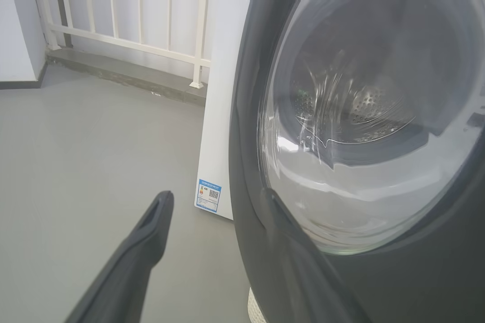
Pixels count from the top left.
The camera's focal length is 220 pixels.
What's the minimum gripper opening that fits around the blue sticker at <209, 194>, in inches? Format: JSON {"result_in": 2.5}
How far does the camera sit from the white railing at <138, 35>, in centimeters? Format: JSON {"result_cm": 124.7}
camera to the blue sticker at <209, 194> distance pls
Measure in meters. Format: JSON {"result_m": 0.611}
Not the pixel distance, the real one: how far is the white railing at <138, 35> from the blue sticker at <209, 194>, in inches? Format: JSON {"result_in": 43.6}
